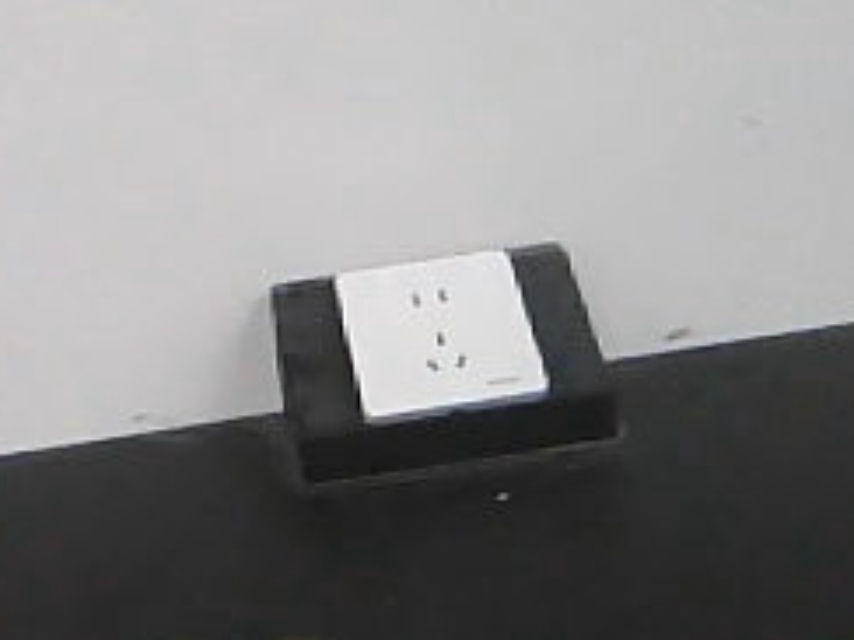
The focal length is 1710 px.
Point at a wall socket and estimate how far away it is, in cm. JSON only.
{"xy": [439, 330], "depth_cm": 79.7}
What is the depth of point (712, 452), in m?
0.75
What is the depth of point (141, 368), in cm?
84.6
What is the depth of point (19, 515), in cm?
77.5
